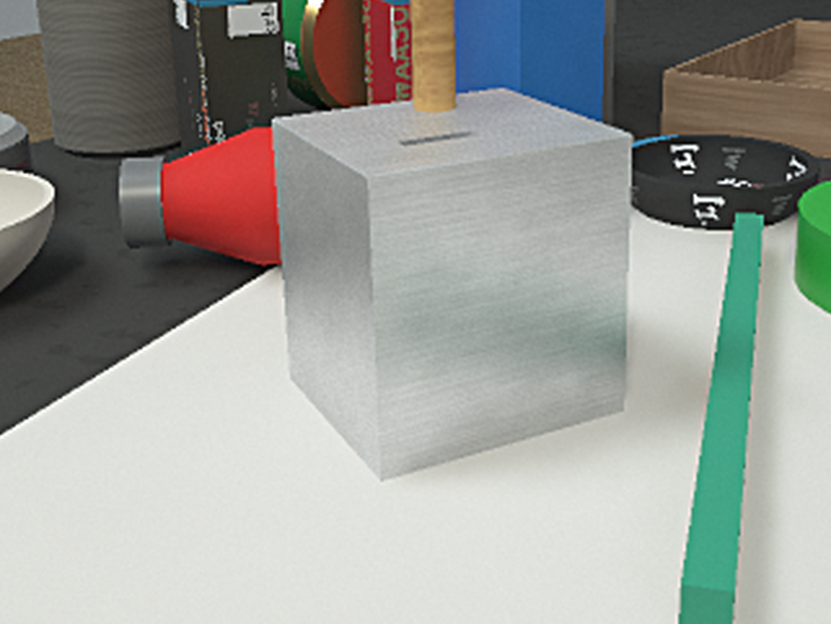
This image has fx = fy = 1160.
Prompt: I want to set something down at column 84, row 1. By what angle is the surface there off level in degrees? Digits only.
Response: 90

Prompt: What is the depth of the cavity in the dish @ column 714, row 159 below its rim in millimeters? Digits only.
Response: 14

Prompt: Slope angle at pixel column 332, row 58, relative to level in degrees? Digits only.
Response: 90

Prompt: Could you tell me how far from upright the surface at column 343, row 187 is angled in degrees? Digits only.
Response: 0

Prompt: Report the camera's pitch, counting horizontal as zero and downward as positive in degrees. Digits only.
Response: 23

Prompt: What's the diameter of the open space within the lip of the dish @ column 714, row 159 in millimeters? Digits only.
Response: 69

